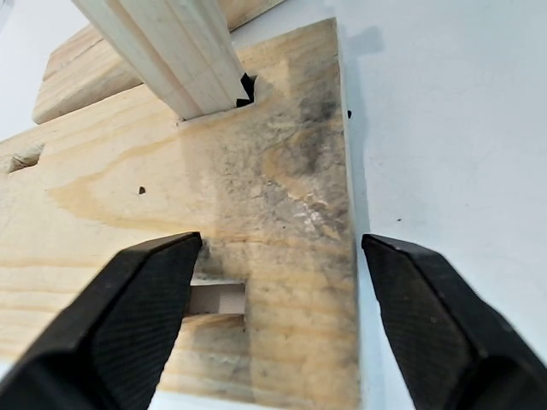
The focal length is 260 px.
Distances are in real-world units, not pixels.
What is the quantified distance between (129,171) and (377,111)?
0.405 ft

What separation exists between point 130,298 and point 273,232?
50mm

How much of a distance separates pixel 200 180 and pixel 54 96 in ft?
0.474

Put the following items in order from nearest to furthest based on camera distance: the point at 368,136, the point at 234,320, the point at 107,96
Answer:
the point at 234,320
the point at 368,136
the point at 107,96

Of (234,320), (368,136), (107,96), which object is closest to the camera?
(234,320)

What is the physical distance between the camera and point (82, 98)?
0.546 ft

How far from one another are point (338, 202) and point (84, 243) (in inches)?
4.67

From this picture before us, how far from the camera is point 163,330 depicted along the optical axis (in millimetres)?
72

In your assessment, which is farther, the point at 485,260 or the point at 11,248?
the point at 11,248

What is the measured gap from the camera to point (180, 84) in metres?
0.107

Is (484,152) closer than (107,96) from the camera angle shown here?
Yes

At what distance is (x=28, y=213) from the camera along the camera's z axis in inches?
5.66

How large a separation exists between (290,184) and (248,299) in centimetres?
4.5

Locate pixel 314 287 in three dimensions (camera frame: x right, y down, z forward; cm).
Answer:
(1.1, 2.1, 8.4)

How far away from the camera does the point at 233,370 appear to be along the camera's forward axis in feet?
0.279

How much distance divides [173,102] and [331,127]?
0.070m

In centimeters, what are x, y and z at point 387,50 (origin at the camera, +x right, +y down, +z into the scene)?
(5.5, -8.7, 13.0)

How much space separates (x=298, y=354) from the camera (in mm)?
80

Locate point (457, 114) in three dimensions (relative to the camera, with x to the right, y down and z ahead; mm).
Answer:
(76, -46, 110)

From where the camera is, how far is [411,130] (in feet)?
0.381

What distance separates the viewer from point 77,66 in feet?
0.577

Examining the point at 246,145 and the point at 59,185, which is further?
the point at 59,185

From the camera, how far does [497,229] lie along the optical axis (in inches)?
3.80
